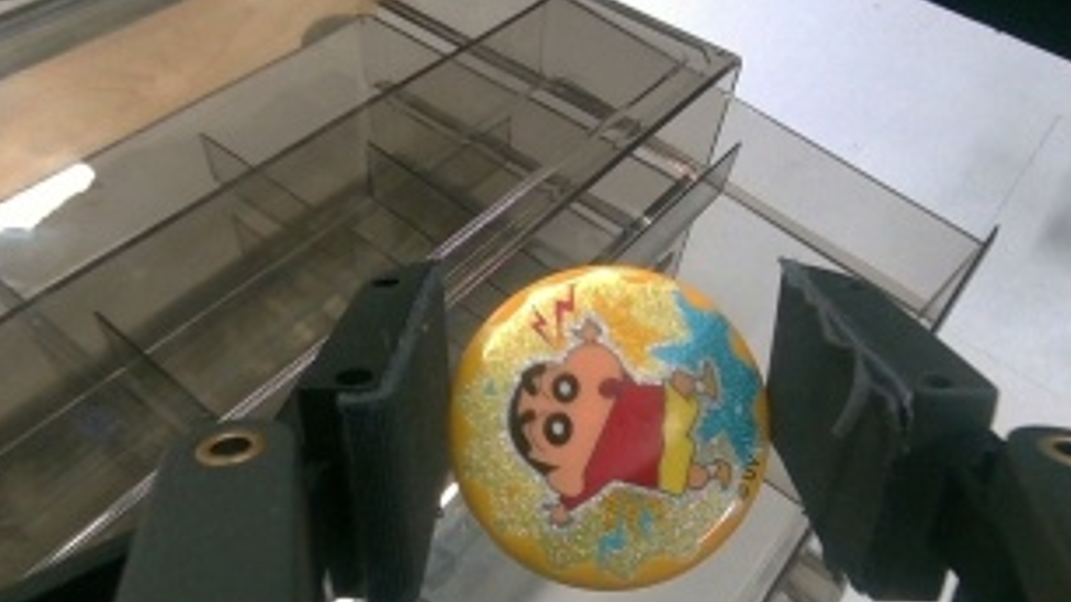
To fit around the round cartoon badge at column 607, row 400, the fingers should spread 3.9 cm.
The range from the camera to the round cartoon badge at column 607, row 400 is 9.4 cm.
